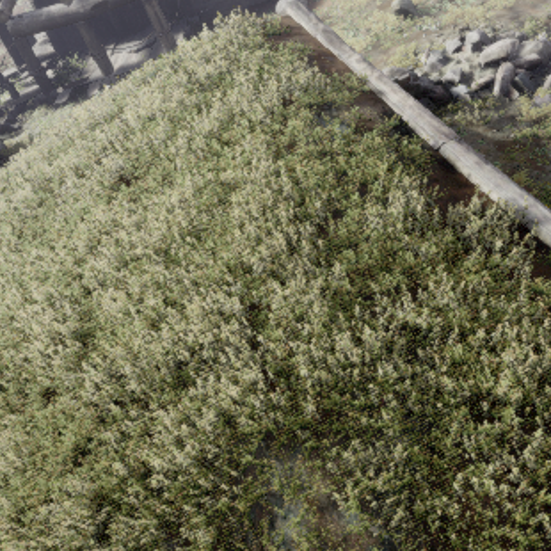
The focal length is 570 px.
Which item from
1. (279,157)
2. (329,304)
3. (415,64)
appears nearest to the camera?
(329,304)

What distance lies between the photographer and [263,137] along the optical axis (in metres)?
5.32

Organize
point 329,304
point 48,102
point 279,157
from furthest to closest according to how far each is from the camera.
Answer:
1. point 48,102
2. point 279,157
3. point 329,304

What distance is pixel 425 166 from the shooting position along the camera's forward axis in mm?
4995

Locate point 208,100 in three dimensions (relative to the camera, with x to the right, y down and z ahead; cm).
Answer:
(-72, -191, 627)

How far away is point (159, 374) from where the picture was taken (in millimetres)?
4099

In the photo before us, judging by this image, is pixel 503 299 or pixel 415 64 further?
pixel 415 64

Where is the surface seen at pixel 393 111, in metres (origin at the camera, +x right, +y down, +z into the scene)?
(1.21, -1.66, 5.76)

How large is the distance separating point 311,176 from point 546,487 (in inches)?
119

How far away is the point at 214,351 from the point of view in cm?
407

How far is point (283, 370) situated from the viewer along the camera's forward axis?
3.77 meters

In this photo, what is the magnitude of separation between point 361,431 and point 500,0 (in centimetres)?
1284

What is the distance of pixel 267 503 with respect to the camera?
3.36m

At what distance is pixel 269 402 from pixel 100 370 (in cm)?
137

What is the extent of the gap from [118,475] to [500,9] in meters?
13.2

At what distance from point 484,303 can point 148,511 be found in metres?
2.50

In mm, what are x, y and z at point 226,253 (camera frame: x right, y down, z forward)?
(-370, -168, 4381)

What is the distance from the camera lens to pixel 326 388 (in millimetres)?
3605

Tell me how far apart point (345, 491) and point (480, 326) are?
1.33m

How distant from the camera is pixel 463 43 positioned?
1112cm

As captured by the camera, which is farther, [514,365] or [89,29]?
[89,29]

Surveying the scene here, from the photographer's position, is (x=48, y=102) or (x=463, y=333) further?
(x=48, y=102)

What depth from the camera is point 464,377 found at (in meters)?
3.42
